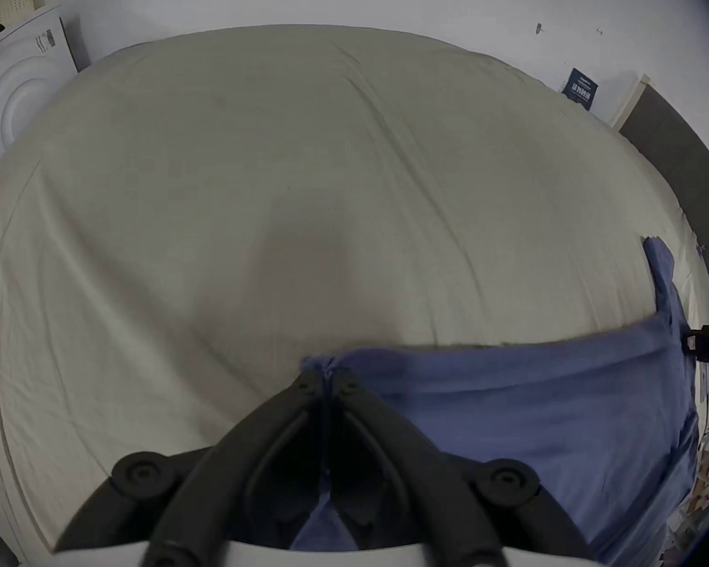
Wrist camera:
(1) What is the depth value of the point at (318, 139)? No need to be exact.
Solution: 0.18 metres
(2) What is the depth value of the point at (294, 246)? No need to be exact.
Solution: 0.14 metres
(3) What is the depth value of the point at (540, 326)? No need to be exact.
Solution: 0.15 metres
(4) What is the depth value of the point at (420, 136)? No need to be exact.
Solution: 0.21 metres
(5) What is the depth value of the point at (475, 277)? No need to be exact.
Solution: 0.15 metres
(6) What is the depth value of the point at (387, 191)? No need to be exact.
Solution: 0.17 metres
